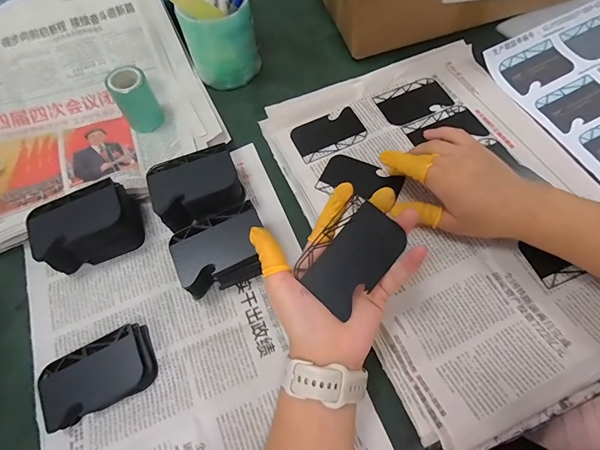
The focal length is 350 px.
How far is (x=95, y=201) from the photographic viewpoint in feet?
1.09

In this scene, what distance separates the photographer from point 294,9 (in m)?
0.51

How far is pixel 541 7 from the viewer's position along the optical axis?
473 mm

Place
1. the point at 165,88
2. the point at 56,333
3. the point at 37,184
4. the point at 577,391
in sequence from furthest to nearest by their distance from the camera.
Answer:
the point at 165,88 > the point at 37,184 > the point at 56,333 > the point at 577,391

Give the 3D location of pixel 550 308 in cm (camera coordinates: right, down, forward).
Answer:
(22.3, 7.4, 31.1)

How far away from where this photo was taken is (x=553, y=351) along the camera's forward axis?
292mm

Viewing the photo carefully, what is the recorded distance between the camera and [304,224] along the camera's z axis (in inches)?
14.50

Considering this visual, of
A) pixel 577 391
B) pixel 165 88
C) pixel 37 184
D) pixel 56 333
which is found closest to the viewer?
pixel 577 391

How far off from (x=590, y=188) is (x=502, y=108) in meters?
0.13

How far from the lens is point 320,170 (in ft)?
1.28

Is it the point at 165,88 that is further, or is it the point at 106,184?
the point at 165,88

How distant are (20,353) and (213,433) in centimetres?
21.0

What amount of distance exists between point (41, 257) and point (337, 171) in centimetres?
29.9

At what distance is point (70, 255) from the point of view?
332mm

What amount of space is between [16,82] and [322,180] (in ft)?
1.23

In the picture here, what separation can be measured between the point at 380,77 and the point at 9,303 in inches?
18.96

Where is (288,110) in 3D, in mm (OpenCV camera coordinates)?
(-14, -140, 428)

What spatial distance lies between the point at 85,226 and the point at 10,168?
15.6 cm

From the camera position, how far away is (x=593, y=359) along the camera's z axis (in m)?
0.29

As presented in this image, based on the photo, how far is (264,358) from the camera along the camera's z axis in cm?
31.2

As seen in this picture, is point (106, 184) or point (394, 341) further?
point (106, 184)

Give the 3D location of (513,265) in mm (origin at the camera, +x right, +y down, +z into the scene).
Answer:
(202, 39, 331)

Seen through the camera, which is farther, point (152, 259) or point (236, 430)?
point (152, 259)
